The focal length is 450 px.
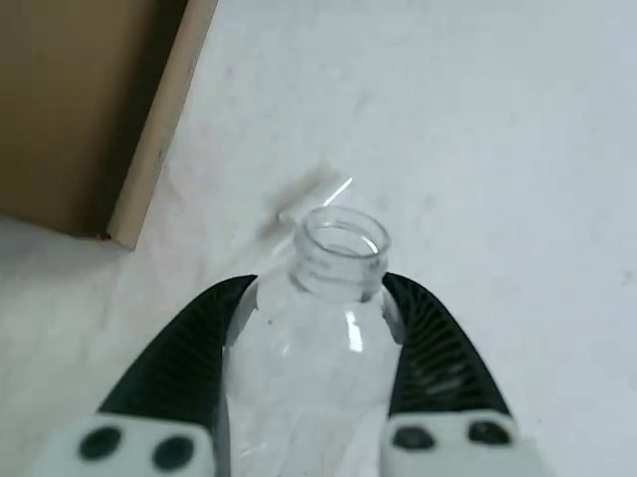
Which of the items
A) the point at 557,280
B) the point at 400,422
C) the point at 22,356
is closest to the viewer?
the point at 400,422

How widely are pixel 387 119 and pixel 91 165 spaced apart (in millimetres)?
182

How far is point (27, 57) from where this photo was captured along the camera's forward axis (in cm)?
24.1

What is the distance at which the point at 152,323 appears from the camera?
0.24 meters

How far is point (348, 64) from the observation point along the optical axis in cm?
30.0

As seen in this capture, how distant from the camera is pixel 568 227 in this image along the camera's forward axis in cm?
32.9

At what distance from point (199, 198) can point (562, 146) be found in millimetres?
269

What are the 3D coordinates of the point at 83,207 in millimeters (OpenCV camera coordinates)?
(-126, -16, 234)

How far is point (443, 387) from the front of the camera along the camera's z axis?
90 mm

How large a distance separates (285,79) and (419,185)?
0.11 m

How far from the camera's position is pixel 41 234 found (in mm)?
230

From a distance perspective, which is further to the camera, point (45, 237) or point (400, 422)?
point (45, 237)

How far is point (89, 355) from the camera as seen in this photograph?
0.739 ft

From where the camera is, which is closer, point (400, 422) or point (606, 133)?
point (400, 422)

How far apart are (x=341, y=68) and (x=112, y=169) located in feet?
0.51

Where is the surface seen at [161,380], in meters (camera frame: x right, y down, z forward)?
(-0.033, 0.029, 0.091)

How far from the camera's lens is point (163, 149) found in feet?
0.73

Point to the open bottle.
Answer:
[318,369]
